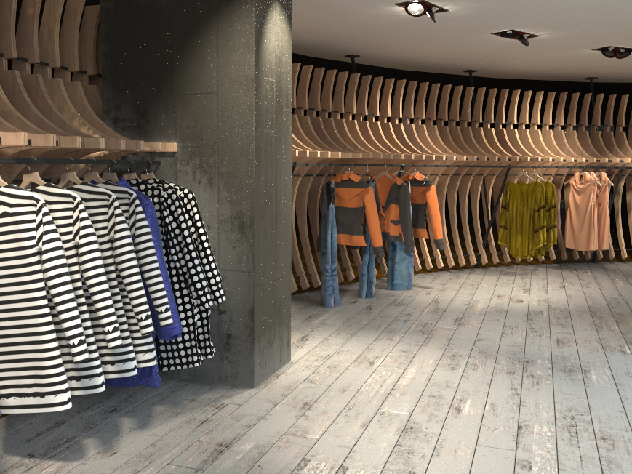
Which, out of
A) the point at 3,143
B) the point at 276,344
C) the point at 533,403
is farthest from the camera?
the point at 276,344

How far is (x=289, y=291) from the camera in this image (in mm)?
4644

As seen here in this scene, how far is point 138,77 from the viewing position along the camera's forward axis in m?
4.19

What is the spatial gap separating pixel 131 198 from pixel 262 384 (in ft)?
5.02

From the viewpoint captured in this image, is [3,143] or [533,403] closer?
[3,143]

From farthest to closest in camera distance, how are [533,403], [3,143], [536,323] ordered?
[536,323]
[533,403]
[3,143]

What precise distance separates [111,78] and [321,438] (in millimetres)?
2659

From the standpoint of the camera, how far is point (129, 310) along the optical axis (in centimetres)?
352

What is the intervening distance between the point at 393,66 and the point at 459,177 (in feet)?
5.77

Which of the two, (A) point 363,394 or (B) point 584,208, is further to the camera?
(B) point 584,208

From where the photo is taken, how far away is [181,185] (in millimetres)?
4164

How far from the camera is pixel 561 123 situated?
9333mm

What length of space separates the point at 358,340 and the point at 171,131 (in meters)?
2.29

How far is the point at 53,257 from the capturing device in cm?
280

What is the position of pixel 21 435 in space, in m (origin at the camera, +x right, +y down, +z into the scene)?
(-1.53, 1.03, 3.41)

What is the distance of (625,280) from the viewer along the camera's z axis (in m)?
8.17

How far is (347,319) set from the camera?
5988mm

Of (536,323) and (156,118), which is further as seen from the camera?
(536,323)

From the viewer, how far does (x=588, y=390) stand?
412cm

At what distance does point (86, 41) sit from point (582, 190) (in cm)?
681

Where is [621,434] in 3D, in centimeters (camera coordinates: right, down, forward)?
(163, 105, 345)

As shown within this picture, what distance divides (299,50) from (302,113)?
0.96 metres

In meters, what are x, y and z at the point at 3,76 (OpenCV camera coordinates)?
(-1.86, -0.95, 3.82)
